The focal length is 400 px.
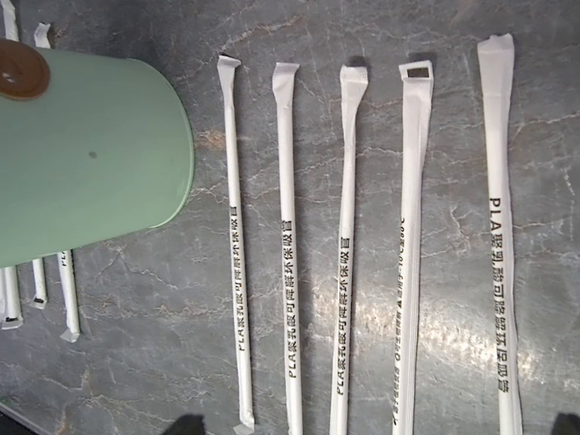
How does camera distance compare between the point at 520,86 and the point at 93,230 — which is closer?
the point at 520,86

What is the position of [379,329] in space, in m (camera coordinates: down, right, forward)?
(0.058, 0.051, 0.218)

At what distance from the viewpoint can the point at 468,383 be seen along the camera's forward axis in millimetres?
194

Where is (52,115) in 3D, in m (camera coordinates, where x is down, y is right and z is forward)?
(-0.044, -0.105, 0.211)

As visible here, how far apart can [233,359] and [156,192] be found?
115mm

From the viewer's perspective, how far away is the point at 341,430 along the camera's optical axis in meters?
0.24

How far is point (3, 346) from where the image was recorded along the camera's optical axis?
18.46 inches

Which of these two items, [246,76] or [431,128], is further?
[246,76]

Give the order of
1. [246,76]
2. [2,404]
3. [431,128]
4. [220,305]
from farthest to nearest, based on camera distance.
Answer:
[2,404], [220,305], [246,76], [431,128]

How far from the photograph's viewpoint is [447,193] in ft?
0.60

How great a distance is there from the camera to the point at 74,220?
0.748 ft

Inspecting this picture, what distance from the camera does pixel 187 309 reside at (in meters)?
0.30

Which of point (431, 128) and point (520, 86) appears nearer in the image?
point (520, 86)

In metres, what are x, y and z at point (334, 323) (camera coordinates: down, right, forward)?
(0.057, 0.028, 0.235)

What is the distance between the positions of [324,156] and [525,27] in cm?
11.2

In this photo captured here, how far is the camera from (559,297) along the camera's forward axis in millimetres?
161

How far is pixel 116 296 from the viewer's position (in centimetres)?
34.7

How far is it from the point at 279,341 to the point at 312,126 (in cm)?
12.8

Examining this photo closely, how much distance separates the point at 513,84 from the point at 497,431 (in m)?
0.16

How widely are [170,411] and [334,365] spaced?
164 millimetres

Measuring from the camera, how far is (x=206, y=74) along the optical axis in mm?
254

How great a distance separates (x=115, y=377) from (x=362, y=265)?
0.836 ft

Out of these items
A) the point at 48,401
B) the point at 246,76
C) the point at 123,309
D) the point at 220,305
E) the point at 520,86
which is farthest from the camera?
the point at 48,401
